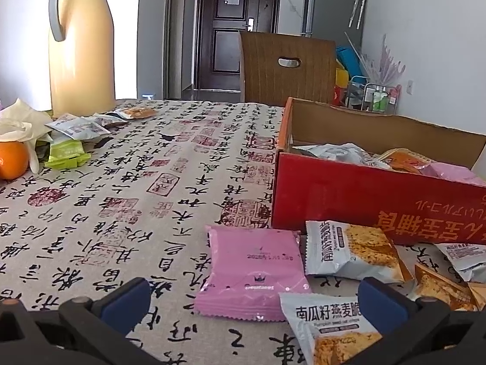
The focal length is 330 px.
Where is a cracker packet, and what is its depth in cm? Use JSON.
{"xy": [339, 249], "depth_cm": 21.7}
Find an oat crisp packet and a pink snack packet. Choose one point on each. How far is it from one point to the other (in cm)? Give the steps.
Oat crisp packet: pixel (434, 285), depth ~ 19.5 cm
Pink snack packet: pixel (255, 263), depth ~ 20.4 cm
Offset in the image plane ~ 12.5 cm
Depth offset = 20.4 - 19.5 = 0.9 cm
Straight-line distance = sqrt(offset in the image plane**2 + depth offset**2) = sqrt(12.5**2 + 0.9**2) = 12.5 cm
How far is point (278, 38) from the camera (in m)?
1.111
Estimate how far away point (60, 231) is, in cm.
24.1
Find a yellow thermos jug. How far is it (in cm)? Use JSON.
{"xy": [80, 40], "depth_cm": 47.5}
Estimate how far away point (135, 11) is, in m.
2.184
